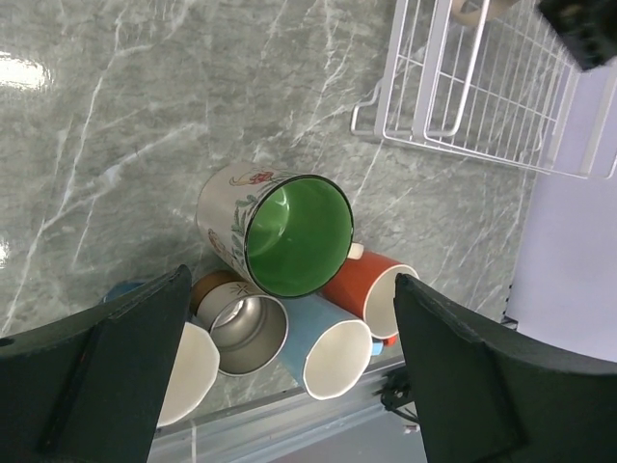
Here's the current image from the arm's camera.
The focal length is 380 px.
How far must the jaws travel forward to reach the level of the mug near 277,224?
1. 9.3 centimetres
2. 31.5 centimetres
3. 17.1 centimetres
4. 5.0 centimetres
3
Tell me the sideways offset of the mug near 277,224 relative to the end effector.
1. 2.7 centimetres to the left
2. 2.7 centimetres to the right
1
